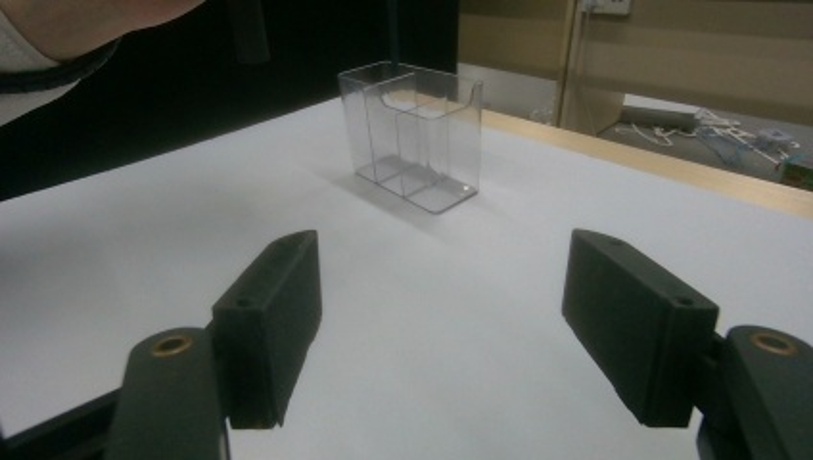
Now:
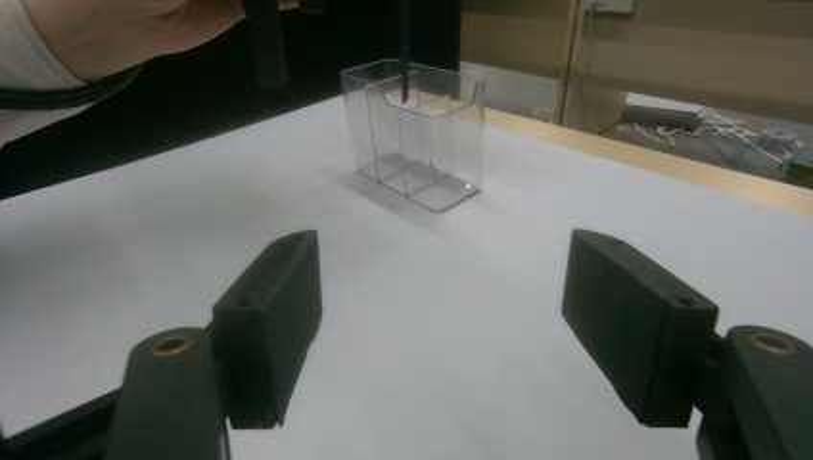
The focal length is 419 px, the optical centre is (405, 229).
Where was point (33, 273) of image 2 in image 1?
[31, 275]
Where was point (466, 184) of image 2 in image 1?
[464, 186]
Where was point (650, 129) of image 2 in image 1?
[648, 130]
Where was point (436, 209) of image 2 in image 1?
[433, 211]
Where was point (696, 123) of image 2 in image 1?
[694, 124]
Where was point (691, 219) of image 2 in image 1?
[687, 220]
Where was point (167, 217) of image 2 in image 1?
[165, 219]
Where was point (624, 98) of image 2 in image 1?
[621, 100]
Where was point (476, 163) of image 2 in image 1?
[474, 165]
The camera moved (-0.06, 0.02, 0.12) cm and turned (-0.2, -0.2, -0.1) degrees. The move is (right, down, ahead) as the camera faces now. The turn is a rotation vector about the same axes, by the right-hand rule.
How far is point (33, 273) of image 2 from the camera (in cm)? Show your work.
Match in image 1: (31, 275)
Lens distortion: small
Without the rotation = (31, 275) rotated by (0.2, 0.2, 0.1) degrees = (34, 273)
Parallax in x = 34 − 33 = 1 px, too small to triangulate
Depth ≈ 32.3 cm
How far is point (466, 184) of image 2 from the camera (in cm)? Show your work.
Match in image 1: (464, 186)
Lens distortion: small
Without the rotation = (464, 186) rotated by (0.2, 0.2, 0.1) degrees = (466, 185)
Parallax in y = 185 − 184 = 1 px, too small to triangulate
Depth ≈ 36.6 cm
